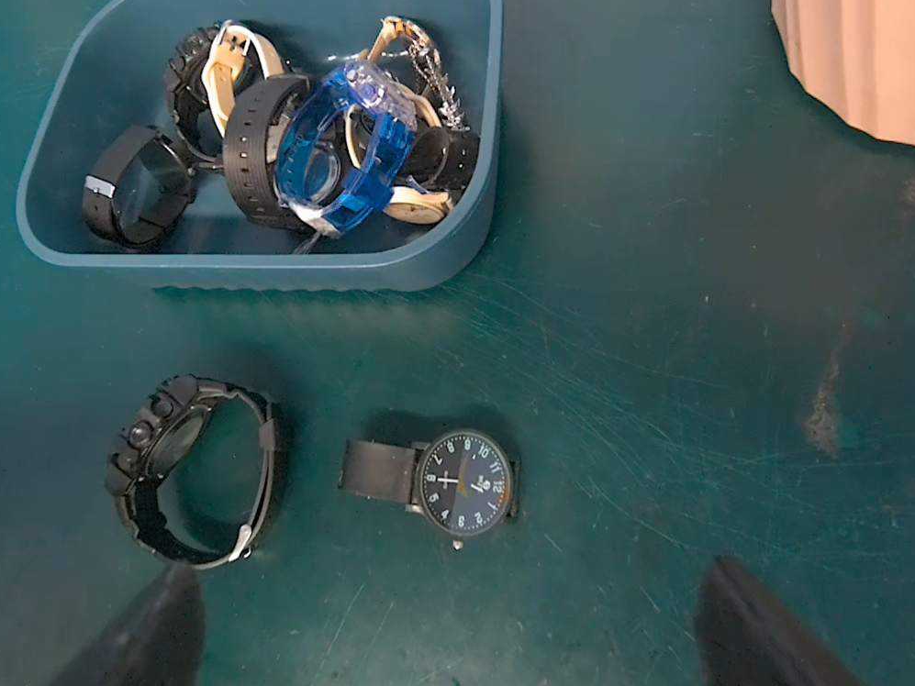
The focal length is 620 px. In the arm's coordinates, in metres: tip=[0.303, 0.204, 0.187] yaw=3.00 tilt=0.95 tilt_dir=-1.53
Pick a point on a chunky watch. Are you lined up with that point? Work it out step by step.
Chunky watch: at (168, 426)
Spot straight below the gripper: (542, 600)
Error right in the picture ≈ -0.152 m
Error up in the picture ≈ 0.061 m
Picture right, in the arm's axes = (cos(yaw), sin(yaw)) = (cos(3.00), sin(3.00)) = (-0.990, 0.141)
Picture up, in the arm's axes = (-sin(yaw), cos(yaw)) = (-0.141, -0.990)
Move = error right × picture right + error up × picture up = -0.152 × (-0.990, 0.141) + 0.061 × (-0.141, -0.990) = (0.142, -0.082) m
Goal = tip + move = (0.303, 0.204) + (0.142, -0.082) = (0.445, 0.122) m
Distance to move = √(0.142² + (-0.082)²) = 0.164 m
Lined up (within 0.02 m)? 0.164 ≥ 0.02, so no
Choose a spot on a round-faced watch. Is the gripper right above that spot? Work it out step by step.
Round-faced watch: at (449, 480)
Spot straight below the gripper: (542, 600)
Error right in the picture ≈ -0.033 m
Error up in the picture ≈ 0.041 m
Picture right, in the arm's axes = (cos(yaw), sin(yaw)) = (cos(3.00), sin(3.00)) = (-0.990, 0.141)
Picture up, in the arm's axes = (-sin(yaw), cos(yaw)) = (-0.141, -0.990)
Move = error right × picture right + error up × picture up = -0.033 × (-0.990, 0.141) + 0.041 × (-0.141, -0.990) = (0.027, -0.045) m
Goal = tip + move = (0.303, 0.204) + (0.027, -0.045) = (0.330, 0.159) m
Distance to move = √(0.027² + (-0.045)²) = 0.052 m
Lined up (within 0.02 m)? 0.052 ≥ 0.02, so no
